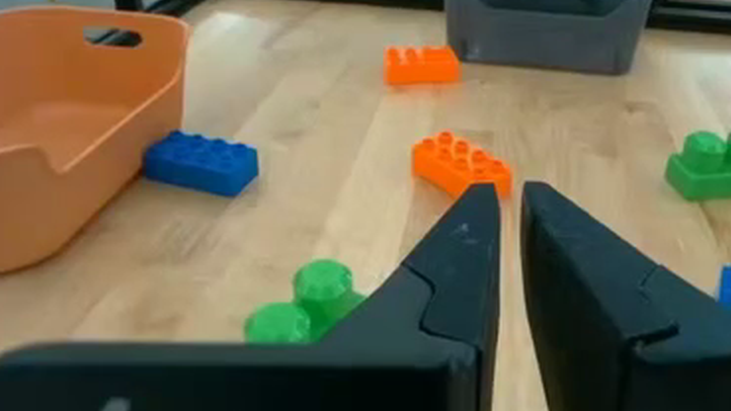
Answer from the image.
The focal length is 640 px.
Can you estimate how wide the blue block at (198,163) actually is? I'd put it at 33 mm.
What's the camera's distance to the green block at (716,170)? It's about 421 mm away.
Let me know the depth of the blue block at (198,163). Depth: 398 mm.
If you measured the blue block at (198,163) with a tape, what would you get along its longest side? around 69 mm
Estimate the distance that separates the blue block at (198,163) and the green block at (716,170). I get 333 mm.
